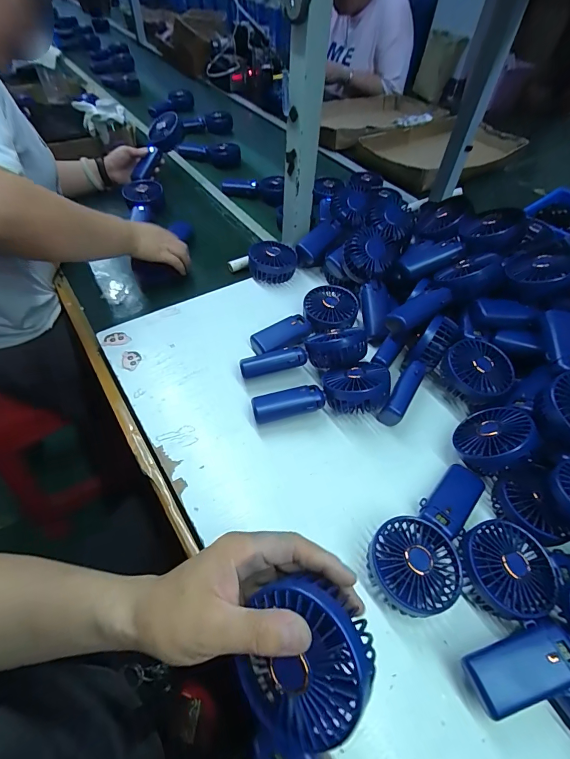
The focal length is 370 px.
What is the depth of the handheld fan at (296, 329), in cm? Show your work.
Edges: (249, 339), (358, 304)
Real size ≈ 18.0 cm
Size in the image = √((358 − 249)² + (339 − 304)²) = 114 px
Distance = focal length × real size / size in the image = 370 × 18.0 / 114 = 58.4 cm
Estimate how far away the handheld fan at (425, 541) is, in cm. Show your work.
Edges: (453, 464), (419, 617)
Real size ≈ 16.6 cm
Size in the image = √((453 − 419)² + (617 − 464)²) = 157 px
Distance = focal length × real size / size in the image = 370 × 16.6 / 157 = 39.1 cm
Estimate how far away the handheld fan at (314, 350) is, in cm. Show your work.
Edges: (240, 361), (366, 346)
Real size ≈ 17.5 cm
Size in the image = √((366 − 240)² + (361 − 346)²) = 127 px
Distance = focal length × real size / size in the image = 370 × 17.5 / 127 = 51.0 cm
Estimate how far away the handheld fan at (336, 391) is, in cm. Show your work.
Edges: (252, 400), (390, 385)
Real size ≈ 18.3 cm
Size in the image = √((390 − 252)² + (400 − 385)²) = 139 px
Distance = focal length × real size / size in the image = 370 × 18.3 / 139 = 48.7 cm
